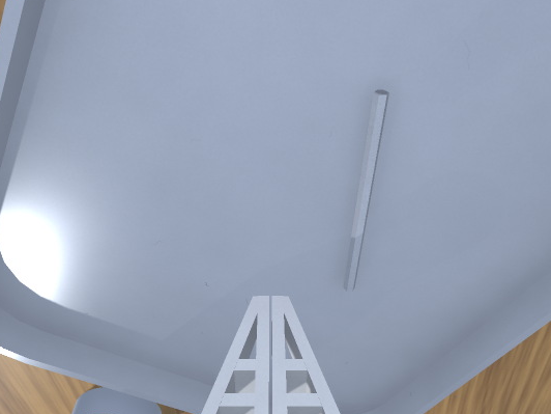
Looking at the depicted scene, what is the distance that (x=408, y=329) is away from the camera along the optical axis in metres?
0.208

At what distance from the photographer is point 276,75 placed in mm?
140

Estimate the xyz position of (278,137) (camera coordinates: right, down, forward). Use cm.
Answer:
(0.1, -2.3, 15.2)

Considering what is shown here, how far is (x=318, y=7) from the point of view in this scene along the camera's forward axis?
12.9cm

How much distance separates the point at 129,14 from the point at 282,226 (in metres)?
0.089

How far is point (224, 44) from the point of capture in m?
0.134

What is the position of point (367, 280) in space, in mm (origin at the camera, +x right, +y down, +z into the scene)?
(38, 31, 190)

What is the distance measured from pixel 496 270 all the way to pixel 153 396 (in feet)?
0.533

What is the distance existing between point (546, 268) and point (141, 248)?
0.541ft

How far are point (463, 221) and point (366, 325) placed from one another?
0.066m

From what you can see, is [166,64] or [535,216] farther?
[535,216]

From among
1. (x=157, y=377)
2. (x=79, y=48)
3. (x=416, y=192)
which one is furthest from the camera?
(x=157, y=377)

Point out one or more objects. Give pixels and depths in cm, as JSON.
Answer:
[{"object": "tray", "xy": [250, 165], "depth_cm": 15.8}]

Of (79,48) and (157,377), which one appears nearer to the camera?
(79,48)

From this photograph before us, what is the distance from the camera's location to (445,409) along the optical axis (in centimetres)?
25.1

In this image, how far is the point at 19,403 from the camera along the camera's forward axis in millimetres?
243

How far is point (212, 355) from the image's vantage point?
0.713 feet

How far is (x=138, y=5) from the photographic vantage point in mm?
128
